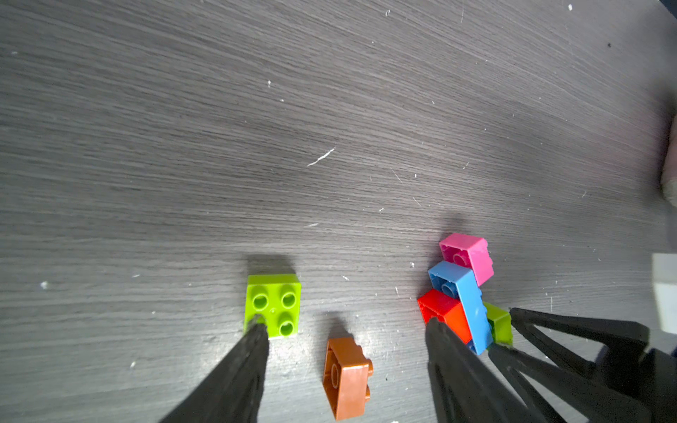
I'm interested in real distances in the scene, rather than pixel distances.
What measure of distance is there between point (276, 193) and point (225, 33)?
0.098 m

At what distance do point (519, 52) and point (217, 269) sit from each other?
1.123ft

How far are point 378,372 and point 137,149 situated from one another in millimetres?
218

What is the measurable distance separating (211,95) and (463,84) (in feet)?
0.694

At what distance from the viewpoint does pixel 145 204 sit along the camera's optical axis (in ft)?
0.436

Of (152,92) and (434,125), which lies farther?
(434,125)

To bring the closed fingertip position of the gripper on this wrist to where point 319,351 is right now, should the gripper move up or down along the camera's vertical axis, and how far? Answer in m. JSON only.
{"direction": "down", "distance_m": 0.049}

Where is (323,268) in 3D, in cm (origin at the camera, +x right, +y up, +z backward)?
(-1.4, -4.3, -17.1)

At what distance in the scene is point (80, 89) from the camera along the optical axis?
4.82 inches

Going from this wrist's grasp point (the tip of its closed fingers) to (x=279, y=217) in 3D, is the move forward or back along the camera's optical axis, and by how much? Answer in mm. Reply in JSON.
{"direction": "forward", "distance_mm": 65}

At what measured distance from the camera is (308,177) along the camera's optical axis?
167 millimetres

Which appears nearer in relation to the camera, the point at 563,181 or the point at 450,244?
the point at 450,244

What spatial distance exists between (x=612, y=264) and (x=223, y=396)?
480 millimetres

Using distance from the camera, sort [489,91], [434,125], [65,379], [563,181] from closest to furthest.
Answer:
[65,379], [434,125], [489,91], [563,181]

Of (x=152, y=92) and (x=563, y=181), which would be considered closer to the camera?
(x=152, y=92)

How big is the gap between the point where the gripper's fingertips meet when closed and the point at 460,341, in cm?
4.3

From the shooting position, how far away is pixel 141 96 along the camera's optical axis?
13.2 cm

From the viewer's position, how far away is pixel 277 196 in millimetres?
159

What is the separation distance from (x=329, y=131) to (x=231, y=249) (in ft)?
0.328

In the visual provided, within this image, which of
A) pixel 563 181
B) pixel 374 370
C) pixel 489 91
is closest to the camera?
pixel 374 370

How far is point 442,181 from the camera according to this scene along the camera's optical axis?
211mm

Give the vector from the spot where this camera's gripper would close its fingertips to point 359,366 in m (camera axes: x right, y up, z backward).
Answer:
(0.010, -0.043, -0.051)

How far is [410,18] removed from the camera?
19.8 cm

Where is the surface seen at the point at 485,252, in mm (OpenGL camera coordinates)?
(113, -36, -188)

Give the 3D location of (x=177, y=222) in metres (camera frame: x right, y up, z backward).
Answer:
(-0.097, -0.009, -0.138)

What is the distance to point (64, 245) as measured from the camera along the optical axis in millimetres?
121

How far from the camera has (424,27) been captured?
203 mm
